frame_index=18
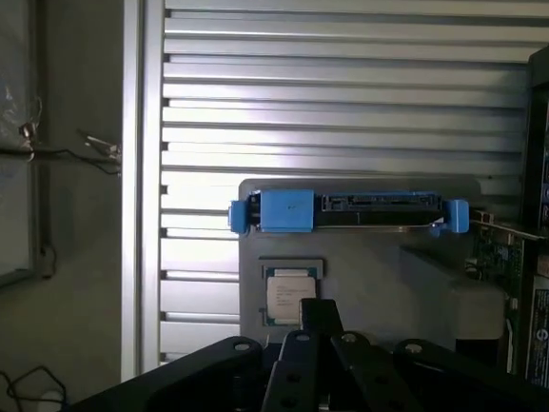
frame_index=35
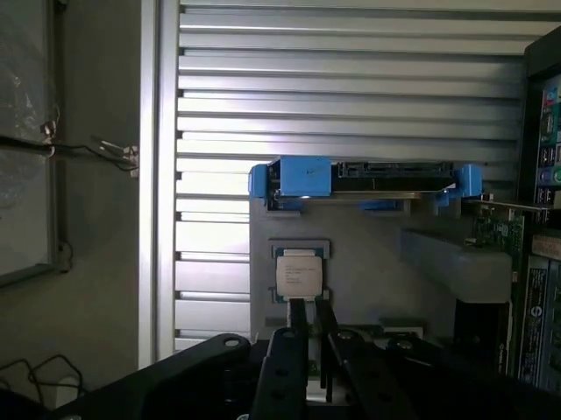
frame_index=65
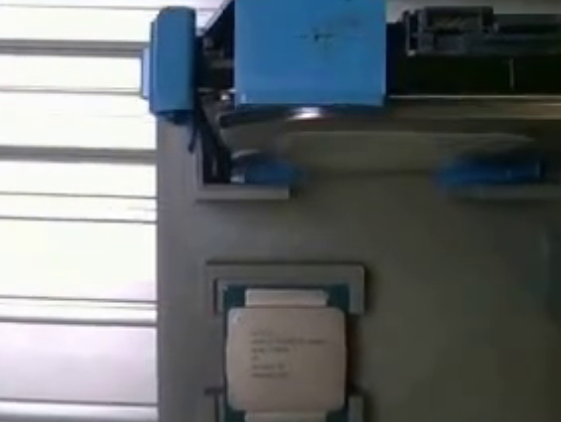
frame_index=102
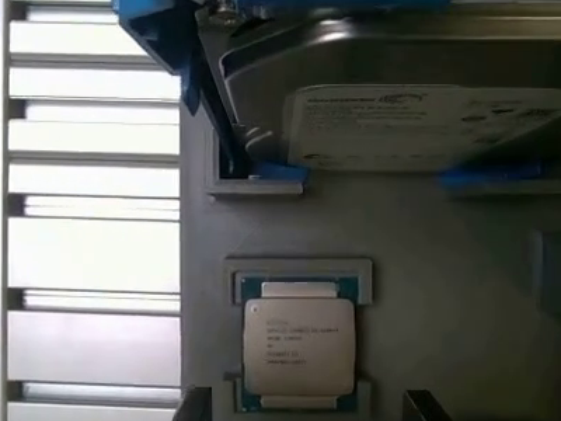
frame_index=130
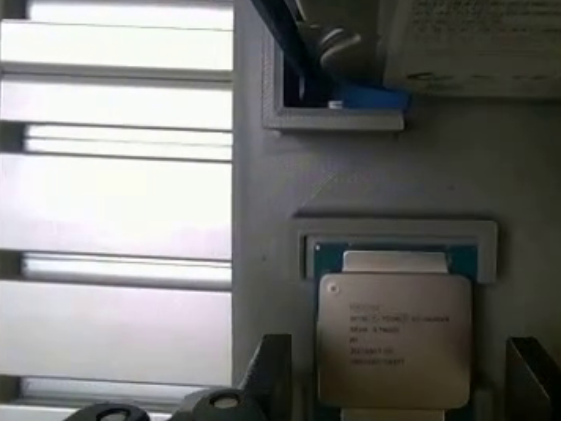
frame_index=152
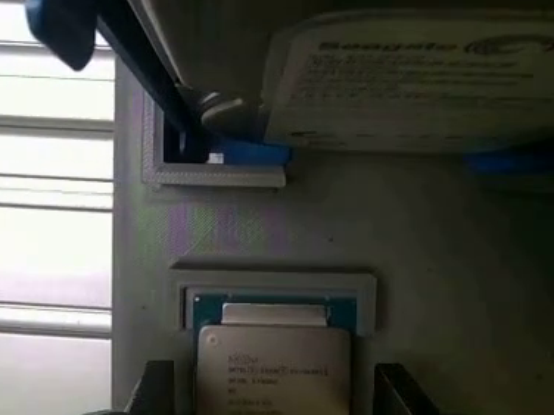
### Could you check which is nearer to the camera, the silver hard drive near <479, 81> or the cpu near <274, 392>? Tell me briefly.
It's the silver hard drive.

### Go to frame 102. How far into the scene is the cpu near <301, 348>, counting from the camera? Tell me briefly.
I'd say 20.7 centimeters.

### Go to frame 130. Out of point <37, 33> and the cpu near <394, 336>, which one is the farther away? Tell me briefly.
Point <37, 33>, by depth.

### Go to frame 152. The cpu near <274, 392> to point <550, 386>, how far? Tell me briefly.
Close to 8.3 centimeters.

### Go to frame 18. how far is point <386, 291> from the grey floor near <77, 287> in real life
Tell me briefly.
Just about 116.3 centimeters.

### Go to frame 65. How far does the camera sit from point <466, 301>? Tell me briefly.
29.2 centimeters or so.

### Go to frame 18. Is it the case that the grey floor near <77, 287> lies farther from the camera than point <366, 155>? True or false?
True

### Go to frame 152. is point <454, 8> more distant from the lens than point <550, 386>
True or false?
False

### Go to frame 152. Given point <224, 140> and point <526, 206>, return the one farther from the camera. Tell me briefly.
Point <526, 206> is the farther one.

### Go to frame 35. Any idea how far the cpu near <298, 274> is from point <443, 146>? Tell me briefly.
I get 18.6 centimeters.

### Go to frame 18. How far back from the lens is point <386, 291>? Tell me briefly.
Roughly 33.5 centimeters from the viewpoint.

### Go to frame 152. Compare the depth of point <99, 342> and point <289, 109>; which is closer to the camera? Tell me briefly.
Point <289, 109> sits closer.

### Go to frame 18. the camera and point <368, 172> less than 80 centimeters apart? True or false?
True

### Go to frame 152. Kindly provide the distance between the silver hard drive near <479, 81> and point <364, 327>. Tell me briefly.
Estimated: 10.4 centimeters.

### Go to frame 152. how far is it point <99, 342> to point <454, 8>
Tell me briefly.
approx 15.6 centimeters

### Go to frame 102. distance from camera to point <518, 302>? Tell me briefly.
Roughly 22.1 centimeters from the viewpoint.

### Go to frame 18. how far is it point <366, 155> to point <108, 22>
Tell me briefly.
111.4 centimeters

